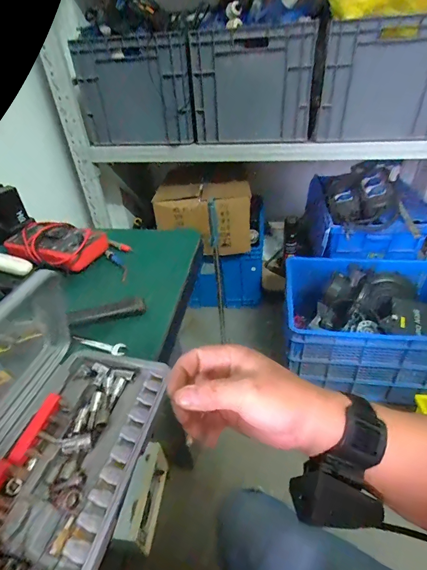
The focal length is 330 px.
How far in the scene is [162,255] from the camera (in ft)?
2.33

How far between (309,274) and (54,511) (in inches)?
43.79

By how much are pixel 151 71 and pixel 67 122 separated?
0.38 m

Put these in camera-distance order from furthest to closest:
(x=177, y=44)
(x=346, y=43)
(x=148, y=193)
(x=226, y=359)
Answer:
1. (x=148, y=193)
2. (x=177, y=44)
3. (x=346, y=43)
4. (x=226, y=359)

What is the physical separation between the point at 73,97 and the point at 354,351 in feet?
4.43

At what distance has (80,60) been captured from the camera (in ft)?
4.26

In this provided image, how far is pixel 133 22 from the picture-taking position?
1.17 m

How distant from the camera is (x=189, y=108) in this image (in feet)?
4.03

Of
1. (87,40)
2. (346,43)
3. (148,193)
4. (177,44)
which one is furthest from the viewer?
(148,193)

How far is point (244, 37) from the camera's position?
1130 millimetres

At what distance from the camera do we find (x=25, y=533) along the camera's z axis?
25.9 centimetres

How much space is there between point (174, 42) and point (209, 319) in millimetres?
1112

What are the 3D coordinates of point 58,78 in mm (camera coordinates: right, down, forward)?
(-557, -742, 1198)

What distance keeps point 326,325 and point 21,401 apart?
3.535ft

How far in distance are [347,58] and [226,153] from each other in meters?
0.52

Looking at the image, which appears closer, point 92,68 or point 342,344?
point 342,344

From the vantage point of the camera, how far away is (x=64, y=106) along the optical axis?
1260 millimetres

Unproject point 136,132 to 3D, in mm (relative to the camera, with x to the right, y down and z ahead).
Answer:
(-325, -644, 1408)

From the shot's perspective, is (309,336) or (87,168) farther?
(87,168)

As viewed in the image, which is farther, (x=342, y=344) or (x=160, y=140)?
(x=160, y=140)

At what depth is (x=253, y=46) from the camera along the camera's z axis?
116.4 centimetres

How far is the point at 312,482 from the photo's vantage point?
0.24 meters

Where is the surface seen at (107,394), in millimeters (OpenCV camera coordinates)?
(-112, 116, 353)
